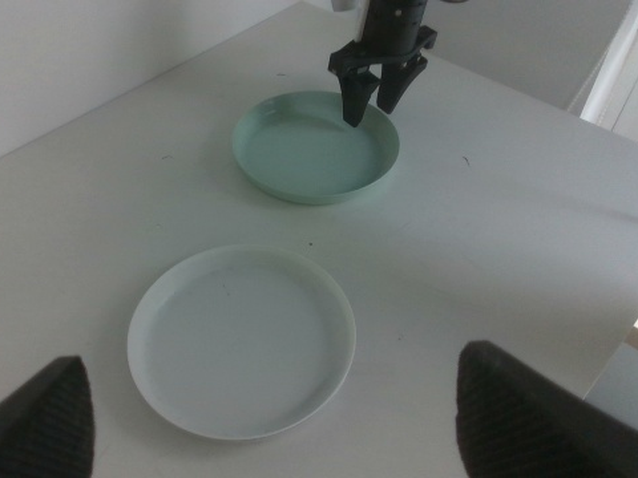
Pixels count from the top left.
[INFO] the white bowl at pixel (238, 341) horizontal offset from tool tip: Left 0.022 meters
